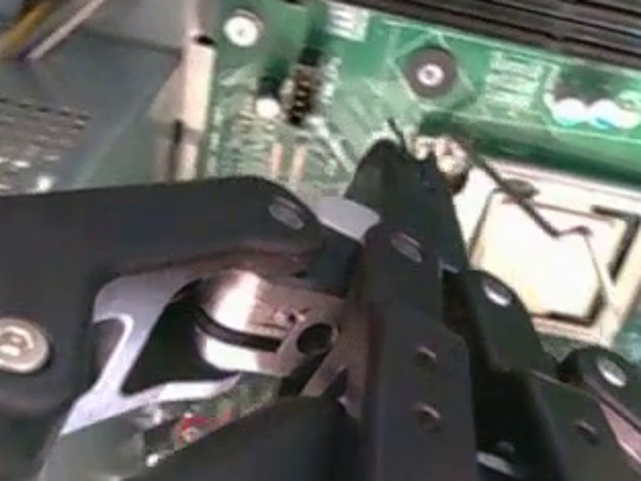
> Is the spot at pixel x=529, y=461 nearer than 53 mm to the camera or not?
no
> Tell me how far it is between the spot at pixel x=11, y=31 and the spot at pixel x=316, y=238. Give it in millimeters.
104
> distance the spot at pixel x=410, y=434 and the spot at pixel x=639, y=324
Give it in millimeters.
158
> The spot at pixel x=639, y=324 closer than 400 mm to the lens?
yes
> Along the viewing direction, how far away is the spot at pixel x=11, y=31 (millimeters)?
179
